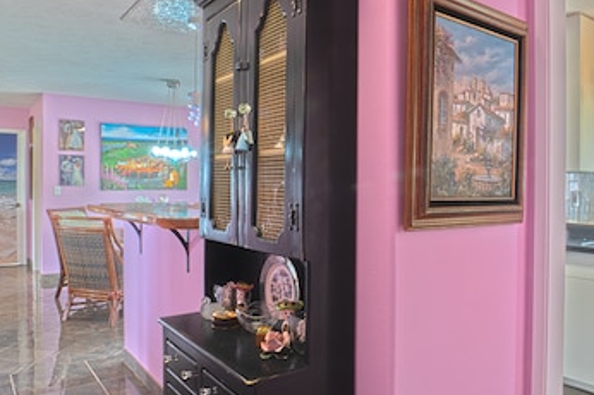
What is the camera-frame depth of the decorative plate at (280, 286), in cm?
189.0
